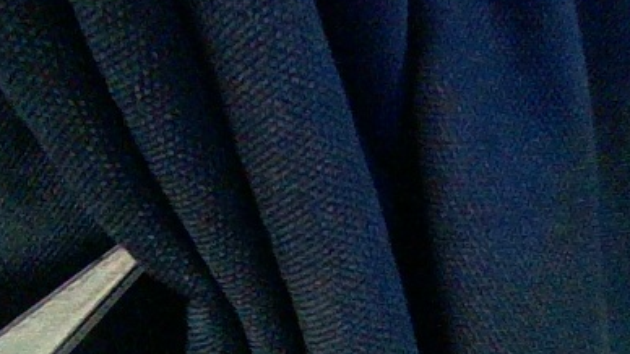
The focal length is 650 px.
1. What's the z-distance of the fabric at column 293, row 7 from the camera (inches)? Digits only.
2.6
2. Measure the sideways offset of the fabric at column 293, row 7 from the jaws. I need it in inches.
left: 0.8
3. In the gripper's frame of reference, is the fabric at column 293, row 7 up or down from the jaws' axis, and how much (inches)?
up: 1.7
